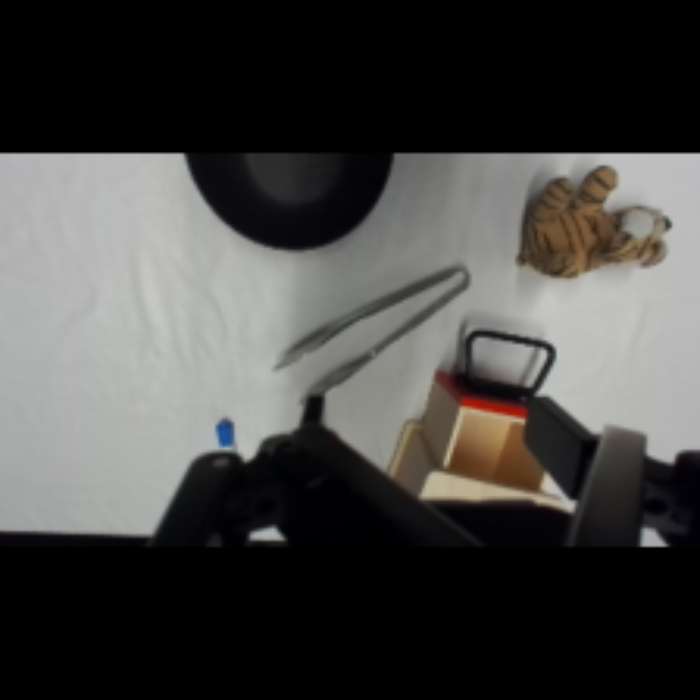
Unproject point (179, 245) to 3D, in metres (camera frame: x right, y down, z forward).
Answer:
(-0.177, -0.113, 0.390)

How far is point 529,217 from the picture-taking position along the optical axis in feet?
1.31

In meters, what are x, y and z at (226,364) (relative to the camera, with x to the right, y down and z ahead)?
(-0.144, 0.011, 0.435)

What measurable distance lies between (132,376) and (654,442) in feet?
2.19

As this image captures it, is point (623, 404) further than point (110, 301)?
Yes

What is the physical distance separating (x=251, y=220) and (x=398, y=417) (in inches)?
11.06

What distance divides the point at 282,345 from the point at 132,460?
0.24 metres

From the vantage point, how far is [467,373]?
414mm

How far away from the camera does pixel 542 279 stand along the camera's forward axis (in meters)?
0.42

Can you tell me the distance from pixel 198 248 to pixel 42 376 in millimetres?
237

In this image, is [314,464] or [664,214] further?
[664,214]

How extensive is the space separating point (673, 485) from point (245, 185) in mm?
379

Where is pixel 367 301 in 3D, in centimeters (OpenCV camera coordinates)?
(1.8, -5.9, 42.1)

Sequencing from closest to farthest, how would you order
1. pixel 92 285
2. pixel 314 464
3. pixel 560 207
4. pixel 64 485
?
pixel 314 464 → pixel 560 207 → pixel 92 285 → pixel 64 485

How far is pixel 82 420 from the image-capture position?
0.45m

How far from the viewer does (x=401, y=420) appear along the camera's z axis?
47.3 centimetres

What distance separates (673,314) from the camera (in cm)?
44.8

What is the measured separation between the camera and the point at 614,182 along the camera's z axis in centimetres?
34.6

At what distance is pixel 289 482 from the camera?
0.333 feet

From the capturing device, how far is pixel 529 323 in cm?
44.1

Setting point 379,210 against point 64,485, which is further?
point 64,485

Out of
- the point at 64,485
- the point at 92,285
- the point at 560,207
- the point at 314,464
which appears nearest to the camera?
the point at 314,464

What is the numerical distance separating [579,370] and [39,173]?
0.62 meters
